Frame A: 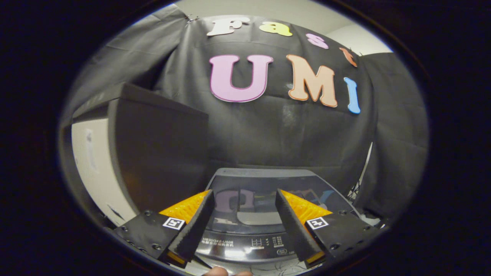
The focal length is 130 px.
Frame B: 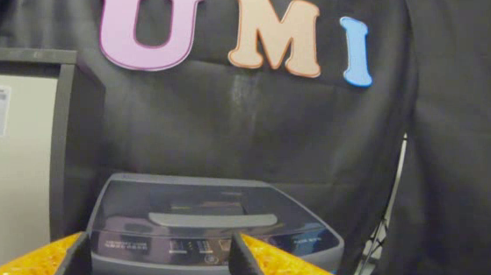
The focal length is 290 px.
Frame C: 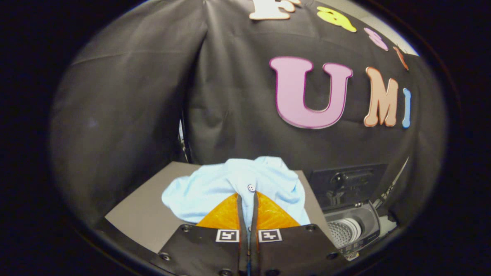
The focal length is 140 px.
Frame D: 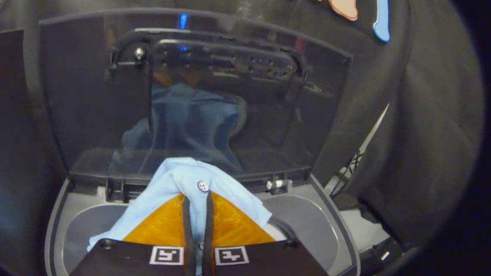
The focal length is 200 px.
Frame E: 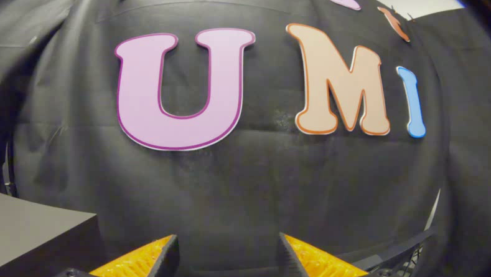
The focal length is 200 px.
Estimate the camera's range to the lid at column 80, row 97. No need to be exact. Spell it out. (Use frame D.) One hundred thirty millimetres.
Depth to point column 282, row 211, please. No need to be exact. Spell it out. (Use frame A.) One hundred six millimetres.
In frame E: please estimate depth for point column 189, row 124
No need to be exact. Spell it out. Three hundred forty-seven millimetres.
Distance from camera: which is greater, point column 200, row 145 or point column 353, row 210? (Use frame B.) Point column 353, row 210.
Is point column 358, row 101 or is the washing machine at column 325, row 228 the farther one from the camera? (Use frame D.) Point column 358, row 101.
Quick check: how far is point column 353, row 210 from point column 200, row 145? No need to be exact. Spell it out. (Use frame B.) Six hundred eighty-nine millimetres.
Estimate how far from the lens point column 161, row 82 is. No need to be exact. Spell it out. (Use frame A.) Four hundred fifty-four millimetres.
